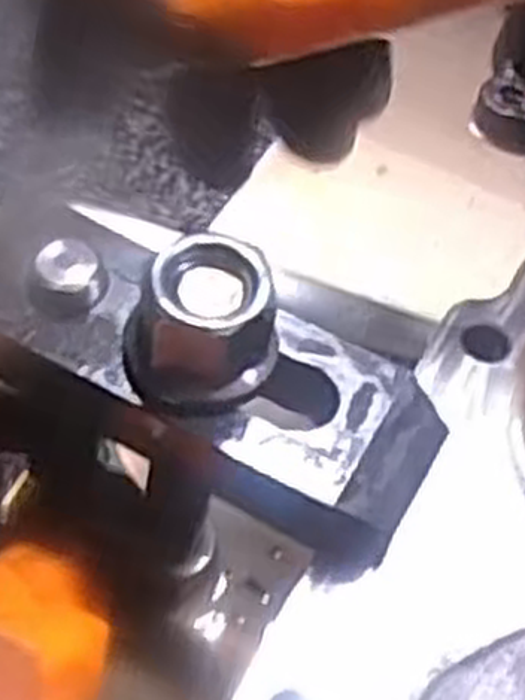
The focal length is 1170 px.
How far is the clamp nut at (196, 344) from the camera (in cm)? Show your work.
Endpoints: (200, 232), (200, 416)
True span ≈ 3.5 cm
Apparent span = 416 − 232 = 184 px
Distance from the camera = focal length × true span ÷ apparent span = 1170 × 3.5 ÷ 184 = 22.3 cm
